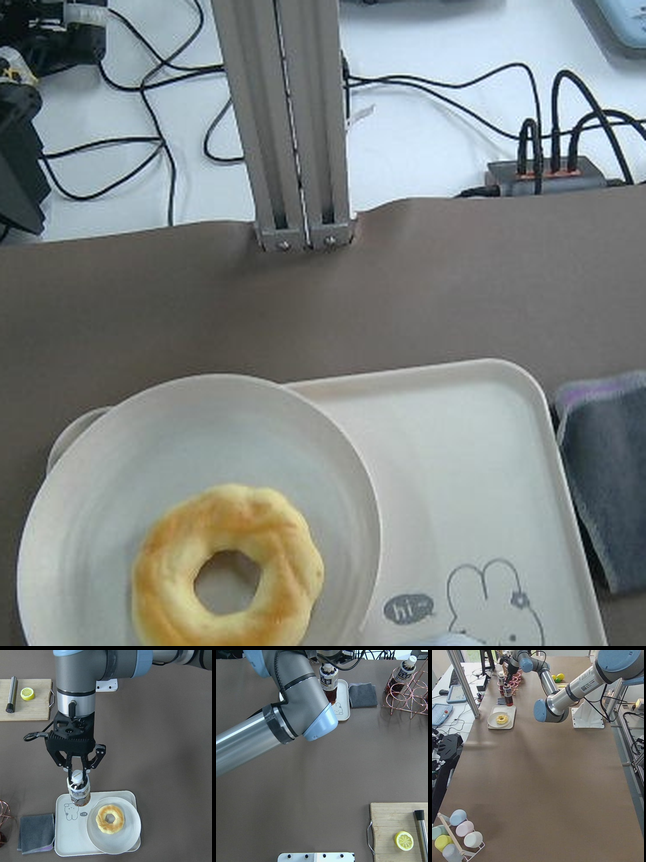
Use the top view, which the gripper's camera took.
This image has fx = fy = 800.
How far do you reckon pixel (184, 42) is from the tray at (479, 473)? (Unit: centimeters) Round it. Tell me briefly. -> Measured in 3D, the distance from pixel (184, 42) to the tray at (479, 473) is 57 cm.
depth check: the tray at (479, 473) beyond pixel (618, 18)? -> No
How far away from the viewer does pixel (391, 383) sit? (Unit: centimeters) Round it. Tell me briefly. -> The distance between the lens and pixel (391, 383) is 51 cm.
